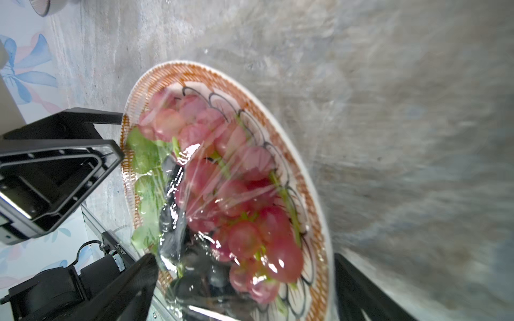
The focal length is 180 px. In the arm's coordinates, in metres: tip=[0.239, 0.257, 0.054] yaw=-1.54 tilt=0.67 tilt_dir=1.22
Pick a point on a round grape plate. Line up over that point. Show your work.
Round grape plate: at (206, 83)
Going straight down, the gripper lands at: (284, 223)
Offset right in the image: about -0.035 m
Offset up in the image: about 0.087 m
Image right, in the arm's axes = (cos(yaw), sin(yaw)) = (cos(-1.54), sin(-1.54)) = (0.031, -1.000)
Image up, in the arm's axes = (-sin(yaw), cos(yaw)) = (1.000, 0.031)
Move = offset right * image right + offset up * image up = -0.035 * (0.031, -1.000) + 0.087 * (1.000, 0.031) = (0.086, 0.038) m
Target = tip + move = (0.239, 0.257) + (0.086, 0.038) = (0.325, 0.295) m
Length of the move = sqrt(0.086^2 + 0.038^2) = 0.094 m
Lined up before moving (within 0.02 m)? 0.094 >= 0.02, so no
